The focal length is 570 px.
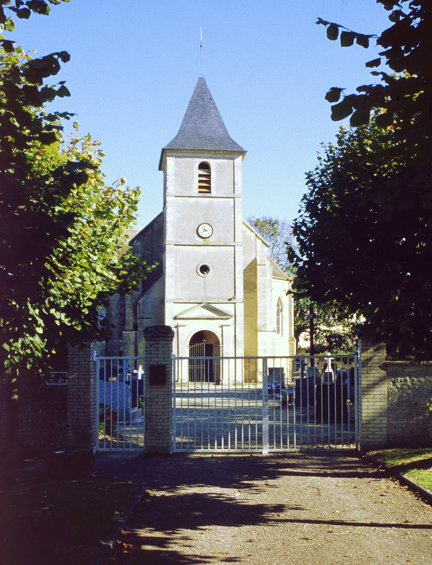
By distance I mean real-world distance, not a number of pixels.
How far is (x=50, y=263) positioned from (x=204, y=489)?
188 inches

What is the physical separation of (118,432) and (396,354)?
6.46m

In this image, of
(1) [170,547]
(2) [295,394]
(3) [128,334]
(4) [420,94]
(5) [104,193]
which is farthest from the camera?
(3) [128,334]

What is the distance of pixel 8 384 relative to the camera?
30.4ft

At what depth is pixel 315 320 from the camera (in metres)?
46.0

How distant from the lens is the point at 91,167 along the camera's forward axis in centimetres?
544

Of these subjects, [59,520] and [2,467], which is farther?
[2,467]

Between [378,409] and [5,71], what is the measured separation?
909cm

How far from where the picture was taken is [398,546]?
5988mm

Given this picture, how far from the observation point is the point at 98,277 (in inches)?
379

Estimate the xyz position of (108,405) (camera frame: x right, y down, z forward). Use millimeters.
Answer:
(-2871, 3267, 15062)

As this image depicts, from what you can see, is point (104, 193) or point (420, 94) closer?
point (420, 94)

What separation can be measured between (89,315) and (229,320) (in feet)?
81.3

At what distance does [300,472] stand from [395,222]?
4809 millimetres

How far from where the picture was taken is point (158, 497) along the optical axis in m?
8.25

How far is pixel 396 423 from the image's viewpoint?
1133 cm

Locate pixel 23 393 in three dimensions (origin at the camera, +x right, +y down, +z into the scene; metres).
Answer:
(-4.07, 2.35, 11.99)

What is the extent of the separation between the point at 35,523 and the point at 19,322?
258 cm

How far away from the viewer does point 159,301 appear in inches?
1432

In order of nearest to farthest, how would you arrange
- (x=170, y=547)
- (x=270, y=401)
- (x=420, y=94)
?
(x=420, y=94) < (x=170, y=547) < (x=270, y=401)

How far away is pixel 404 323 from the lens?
8.12 meters

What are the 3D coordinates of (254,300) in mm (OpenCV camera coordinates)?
(2513, 1208, 37438)

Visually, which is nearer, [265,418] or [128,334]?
[265,418]
